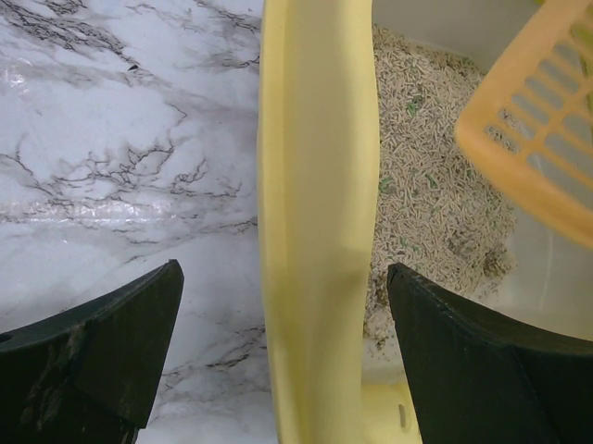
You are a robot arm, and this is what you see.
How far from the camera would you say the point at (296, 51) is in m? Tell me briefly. Roughly 0.191 m.
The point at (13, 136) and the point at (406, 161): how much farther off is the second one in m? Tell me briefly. 0.074 m more distance.
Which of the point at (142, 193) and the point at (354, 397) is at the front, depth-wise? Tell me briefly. That's the point at (354, 397).
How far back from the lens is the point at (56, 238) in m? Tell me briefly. The camera is 0.234 m from the point at (56, 238).
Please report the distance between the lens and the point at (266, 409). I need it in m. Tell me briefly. Somewhere near 0.269 m.
